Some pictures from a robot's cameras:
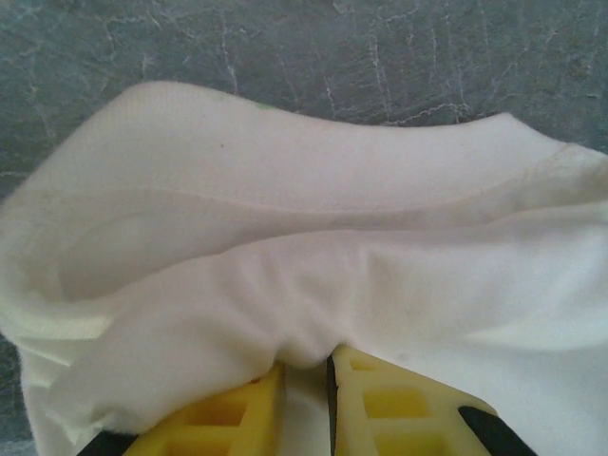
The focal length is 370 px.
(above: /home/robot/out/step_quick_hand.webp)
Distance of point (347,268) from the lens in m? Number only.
0.100
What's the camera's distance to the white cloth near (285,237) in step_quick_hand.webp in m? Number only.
0.097
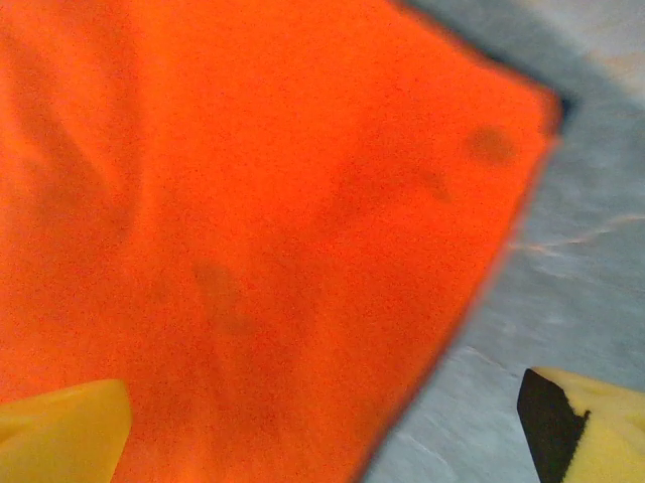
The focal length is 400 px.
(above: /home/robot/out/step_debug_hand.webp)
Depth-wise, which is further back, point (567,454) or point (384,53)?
point (384,53)
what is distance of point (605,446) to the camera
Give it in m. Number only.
0.067
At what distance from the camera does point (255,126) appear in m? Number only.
0.105
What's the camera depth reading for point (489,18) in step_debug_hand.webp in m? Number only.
0.232
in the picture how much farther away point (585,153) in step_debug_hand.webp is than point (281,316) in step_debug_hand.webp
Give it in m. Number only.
0.119
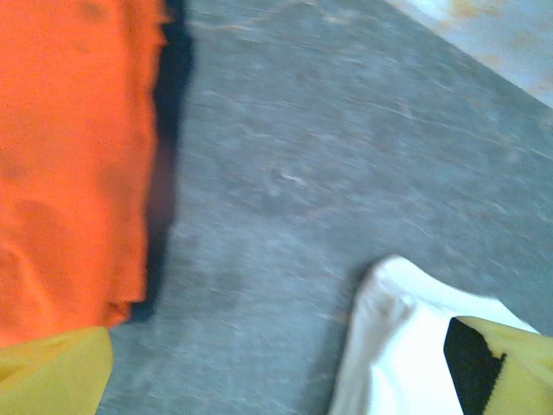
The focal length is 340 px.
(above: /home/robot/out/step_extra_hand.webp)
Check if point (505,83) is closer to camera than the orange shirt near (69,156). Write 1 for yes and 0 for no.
0
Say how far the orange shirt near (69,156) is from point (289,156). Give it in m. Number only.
0.174
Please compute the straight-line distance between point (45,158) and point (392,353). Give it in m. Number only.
0.254
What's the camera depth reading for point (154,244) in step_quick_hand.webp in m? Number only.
0.087
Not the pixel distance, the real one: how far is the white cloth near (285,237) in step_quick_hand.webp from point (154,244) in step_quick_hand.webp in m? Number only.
0.032
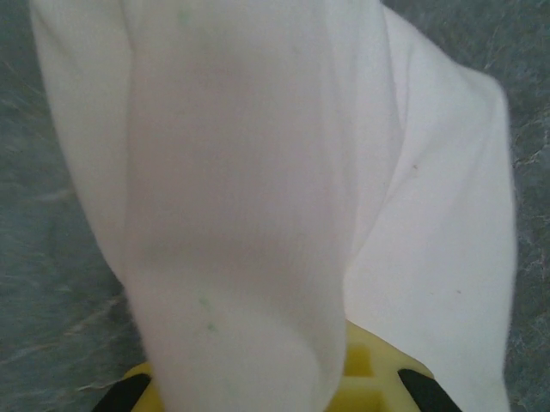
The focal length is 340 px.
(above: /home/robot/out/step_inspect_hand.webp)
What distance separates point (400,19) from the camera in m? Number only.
0.170
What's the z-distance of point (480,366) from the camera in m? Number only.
0.184
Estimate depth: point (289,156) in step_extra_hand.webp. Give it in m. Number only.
0.297
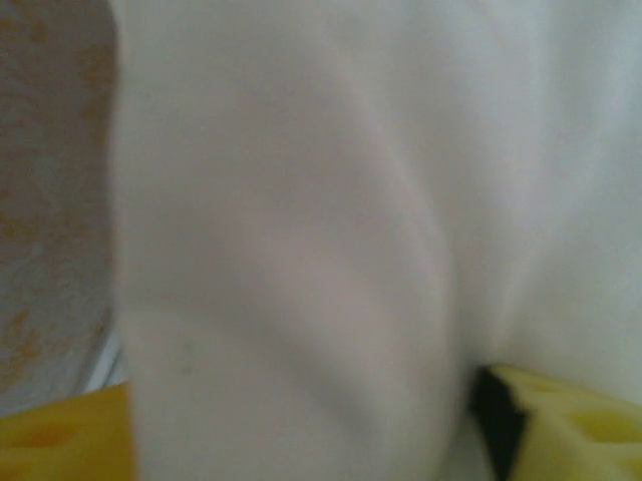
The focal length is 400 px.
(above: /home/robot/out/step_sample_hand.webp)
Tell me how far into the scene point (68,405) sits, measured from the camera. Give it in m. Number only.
0.076
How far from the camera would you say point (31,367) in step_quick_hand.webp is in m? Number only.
0.081
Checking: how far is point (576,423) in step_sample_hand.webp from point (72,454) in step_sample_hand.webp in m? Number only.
0.083
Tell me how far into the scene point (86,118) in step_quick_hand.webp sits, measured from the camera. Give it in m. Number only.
0.079
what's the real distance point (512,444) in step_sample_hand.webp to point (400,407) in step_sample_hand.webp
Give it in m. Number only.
0.023
